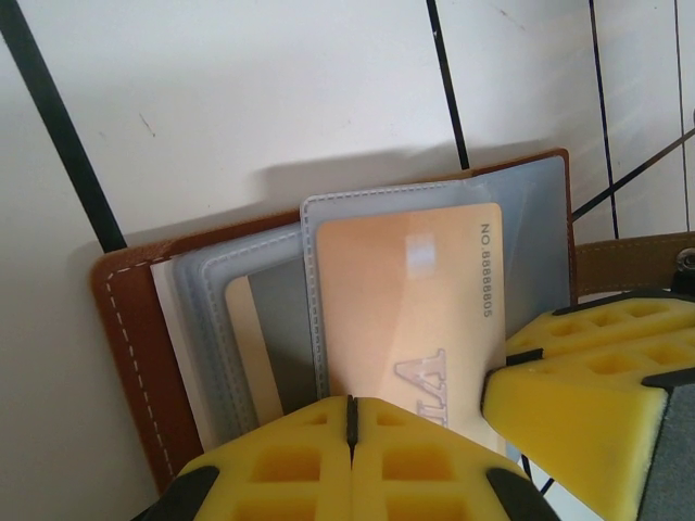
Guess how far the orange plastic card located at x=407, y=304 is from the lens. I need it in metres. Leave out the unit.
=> 0.102
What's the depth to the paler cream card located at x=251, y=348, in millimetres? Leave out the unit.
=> 87
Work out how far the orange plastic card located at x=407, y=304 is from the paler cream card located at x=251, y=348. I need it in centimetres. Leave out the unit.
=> 3.8
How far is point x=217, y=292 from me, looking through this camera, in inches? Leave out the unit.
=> 3.2
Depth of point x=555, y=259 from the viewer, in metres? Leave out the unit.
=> 0.151
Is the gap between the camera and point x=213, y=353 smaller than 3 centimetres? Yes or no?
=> no
